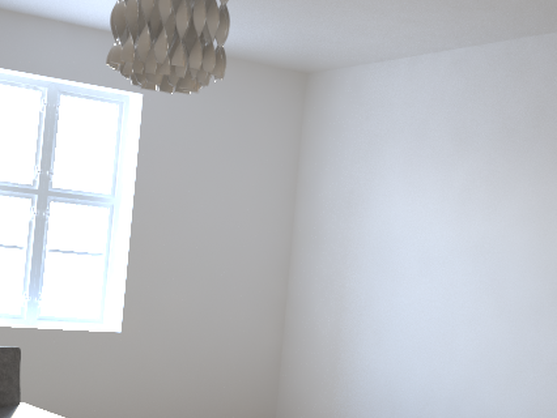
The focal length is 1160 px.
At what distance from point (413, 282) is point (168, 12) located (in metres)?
4.65

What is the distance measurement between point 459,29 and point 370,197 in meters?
1.64

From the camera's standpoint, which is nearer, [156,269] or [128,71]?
[128,71]

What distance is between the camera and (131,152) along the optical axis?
8472 mm

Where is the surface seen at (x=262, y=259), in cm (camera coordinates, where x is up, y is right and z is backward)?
(-39, -12, -894)

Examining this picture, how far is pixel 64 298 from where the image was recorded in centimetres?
836

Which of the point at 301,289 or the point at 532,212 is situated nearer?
the point at 532,212

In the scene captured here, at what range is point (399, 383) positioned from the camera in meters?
7.76

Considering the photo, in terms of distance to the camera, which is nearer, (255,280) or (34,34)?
(34,34)

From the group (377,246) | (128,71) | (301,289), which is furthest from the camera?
(301,289)

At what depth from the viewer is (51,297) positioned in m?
8.31

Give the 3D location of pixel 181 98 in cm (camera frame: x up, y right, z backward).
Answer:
(80, -71, -857)

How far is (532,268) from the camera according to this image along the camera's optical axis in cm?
682

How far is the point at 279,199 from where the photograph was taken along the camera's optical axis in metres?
9.02

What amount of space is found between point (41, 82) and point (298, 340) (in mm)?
2678

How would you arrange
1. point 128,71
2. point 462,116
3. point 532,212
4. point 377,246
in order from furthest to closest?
point 377,246 > point 462,116 > point 532,212 > point 128,71

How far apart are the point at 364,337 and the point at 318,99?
6.42 ft

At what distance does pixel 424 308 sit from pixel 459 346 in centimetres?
44

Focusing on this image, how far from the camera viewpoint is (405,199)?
792cm

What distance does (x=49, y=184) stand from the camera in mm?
8250

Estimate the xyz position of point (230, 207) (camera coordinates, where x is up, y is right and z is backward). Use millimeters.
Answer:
(13, -357, -8790)

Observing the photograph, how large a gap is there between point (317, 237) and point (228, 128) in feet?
3.46

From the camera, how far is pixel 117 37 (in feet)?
11.5
